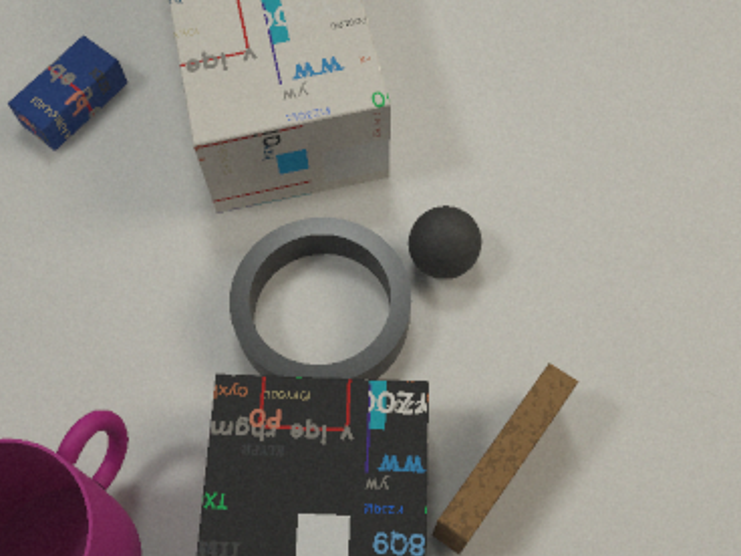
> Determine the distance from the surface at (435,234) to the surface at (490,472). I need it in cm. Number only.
13.0
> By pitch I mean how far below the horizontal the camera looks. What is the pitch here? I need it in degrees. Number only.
65
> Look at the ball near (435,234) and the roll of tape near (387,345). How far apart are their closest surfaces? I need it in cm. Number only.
0.7
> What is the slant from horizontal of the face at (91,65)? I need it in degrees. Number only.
1
